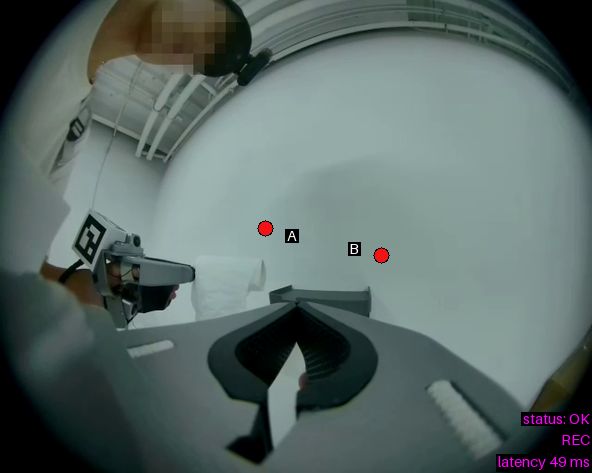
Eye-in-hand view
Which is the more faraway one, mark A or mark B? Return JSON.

{"result": "mark A"}

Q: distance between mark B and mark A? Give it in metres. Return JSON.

{"result_m": 0.294}

